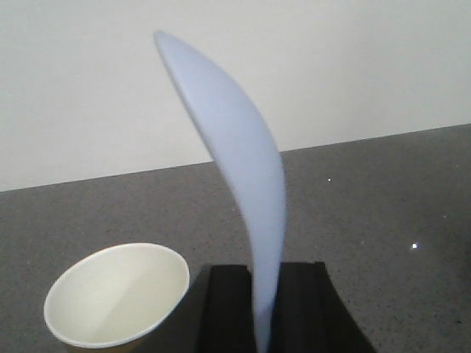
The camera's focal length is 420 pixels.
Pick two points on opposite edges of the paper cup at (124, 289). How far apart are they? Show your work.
Actual span ≈ 8.9 cm
Endpoints: (60, 340), (175, 251)
Span in pixels = sqrt((175 - 60)^2 + (340 - 251)^2) = 145 px
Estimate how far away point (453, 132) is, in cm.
75.4
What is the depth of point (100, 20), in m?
0.567
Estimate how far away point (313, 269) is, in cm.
10.9
